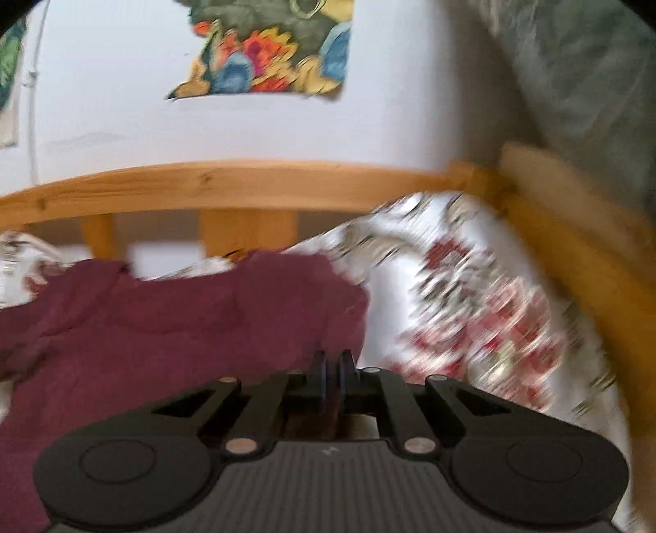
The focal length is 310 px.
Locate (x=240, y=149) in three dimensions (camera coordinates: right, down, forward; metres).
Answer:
(-0.122, -0.181, 0.365)

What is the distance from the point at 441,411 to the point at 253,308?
204mm

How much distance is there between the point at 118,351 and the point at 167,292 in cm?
7.9

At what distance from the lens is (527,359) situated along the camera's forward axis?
0.190 meters

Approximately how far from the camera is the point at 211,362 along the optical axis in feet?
0.740

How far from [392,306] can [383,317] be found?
0.011m

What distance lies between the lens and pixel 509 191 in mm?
333

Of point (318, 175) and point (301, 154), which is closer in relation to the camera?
point (318, 175)

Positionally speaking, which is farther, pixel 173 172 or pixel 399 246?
pixel 173 172

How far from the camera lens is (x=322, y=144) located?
0.376 meters

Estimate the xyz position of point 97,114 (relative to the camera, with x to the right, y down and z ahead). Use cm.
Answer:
(-34.7, -25.2, 29.5)

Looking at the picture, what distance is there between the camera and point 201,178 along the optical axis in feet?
1.025

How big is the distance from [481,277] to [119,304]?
1.158 feet

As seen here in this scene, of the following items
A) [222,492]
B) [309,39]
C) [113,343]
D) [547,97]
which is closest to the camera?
[222,492]

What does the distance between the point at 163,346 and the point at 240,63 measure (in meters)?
0.349

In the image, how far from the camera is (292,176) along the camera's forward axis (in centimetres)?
32.6

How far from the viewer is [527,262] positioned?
0.754 ft

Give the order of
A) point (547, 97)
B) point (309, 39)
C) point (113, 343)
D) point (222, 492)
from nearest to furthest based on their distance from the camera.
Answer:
1. point (222, 492)
2. point (547, 97)
3. point (113, 343)
4. point (309, 39)

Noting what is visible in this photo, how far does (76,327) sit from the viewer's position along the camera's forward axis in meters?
0.250

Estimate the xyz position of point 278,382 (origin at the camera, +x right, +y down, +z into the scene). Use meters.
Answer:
(-0.016, 0.030, 0.089)

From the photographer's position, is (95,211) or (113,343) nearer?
(113,343)

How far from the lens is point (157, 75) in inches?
11.42

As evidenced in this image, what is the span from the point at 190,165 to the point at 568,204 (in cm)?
42.4
